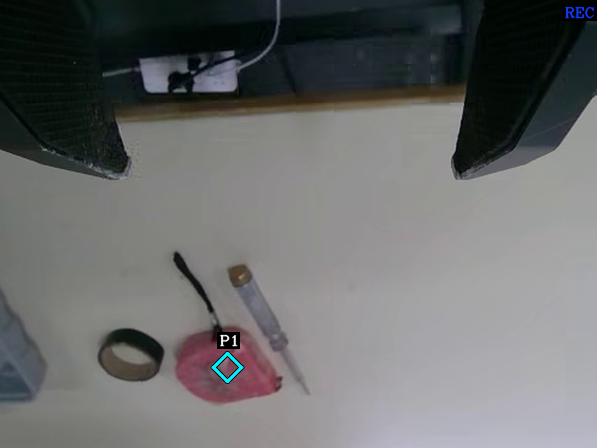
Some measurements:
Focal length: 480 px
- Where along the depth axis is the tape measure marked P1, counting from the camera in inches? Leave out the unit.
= 12.2
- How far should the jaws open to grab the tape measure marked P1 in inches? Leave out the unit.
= 2.4
